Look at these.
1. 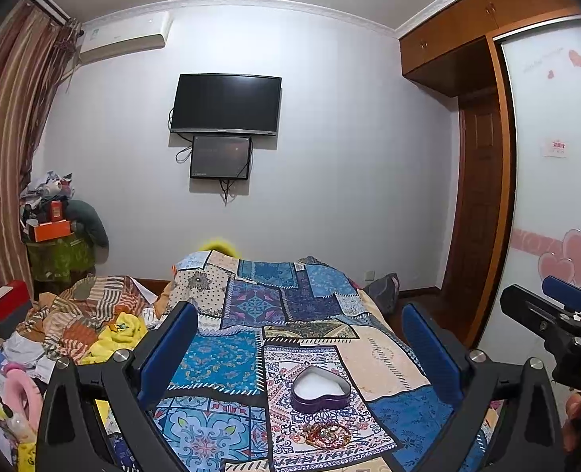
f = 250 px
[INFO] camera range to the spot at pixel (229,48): 4.6 ft
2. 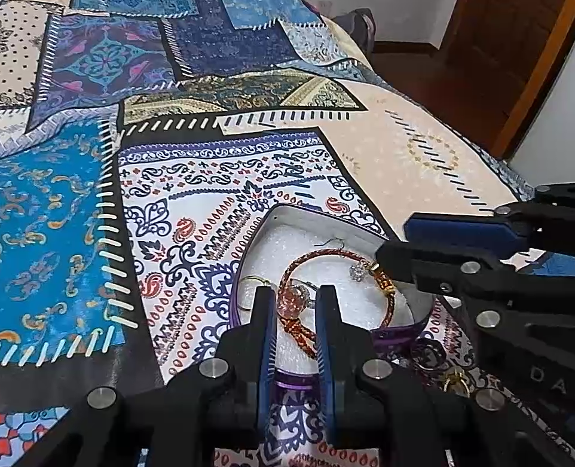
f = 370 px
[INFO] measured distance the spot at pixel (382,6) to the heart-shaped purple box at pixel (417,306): 6.5 ft
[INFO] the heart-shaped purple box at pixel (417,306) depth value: 0.6 ft
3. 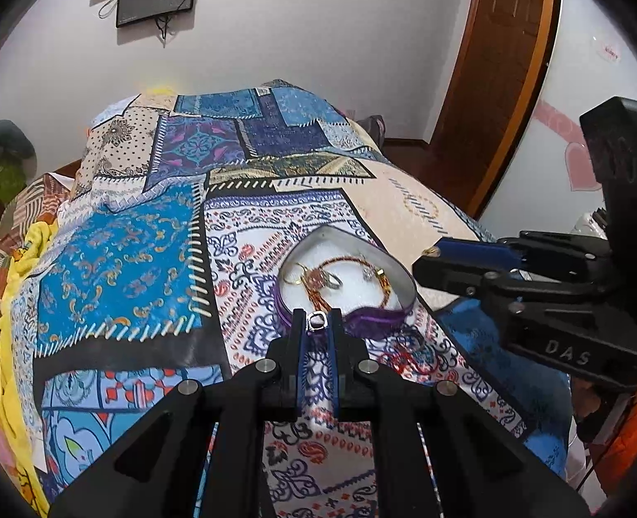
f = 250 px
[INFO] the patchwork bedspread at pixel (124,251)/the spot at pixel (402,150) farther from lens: the spot at pixel (402,150)
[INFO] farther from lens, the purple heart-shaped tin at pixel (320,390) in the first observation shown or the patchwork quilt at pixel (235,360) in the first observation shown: the patchwork quilt
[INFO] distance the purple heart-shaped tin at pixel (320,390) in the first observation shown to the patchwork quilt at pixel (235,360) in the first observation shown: 0.6 ft
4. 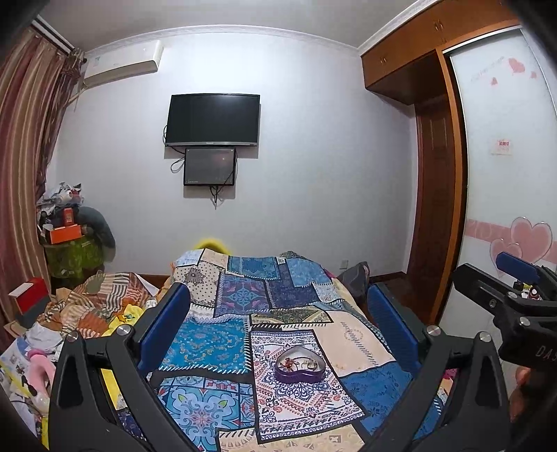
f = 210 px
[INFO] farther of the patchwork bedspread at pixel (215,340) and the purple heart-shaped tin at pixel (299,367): the patchwork bedspread
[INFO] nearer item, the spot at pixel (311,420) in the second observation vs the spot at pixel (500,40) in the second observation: the spot at pixel (311,420) in the second observation
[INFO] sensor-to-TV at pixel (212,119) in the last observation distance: 4.7 ft
